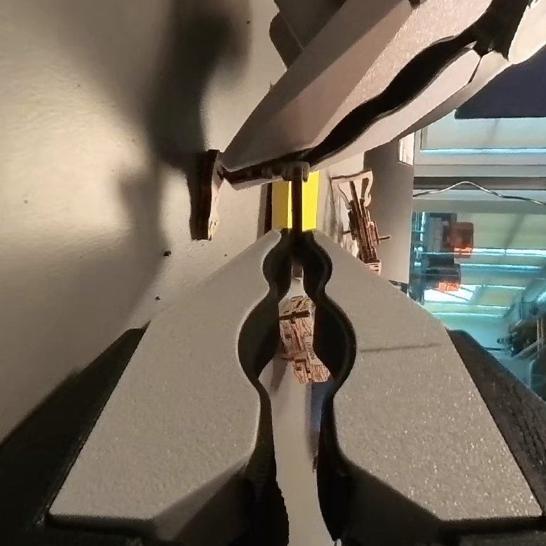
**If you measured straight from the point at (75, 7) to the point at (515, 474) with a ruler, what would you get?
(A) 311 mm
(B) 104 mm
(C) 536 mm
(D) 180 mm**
(B)

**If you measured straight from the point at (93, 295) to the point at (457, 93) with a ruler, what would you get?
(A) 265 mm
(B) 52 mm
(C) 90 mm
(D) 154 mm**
(D)

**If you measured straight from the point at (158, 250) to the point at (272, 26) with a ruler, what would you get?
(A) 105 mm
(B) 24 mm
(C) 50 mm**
(A)

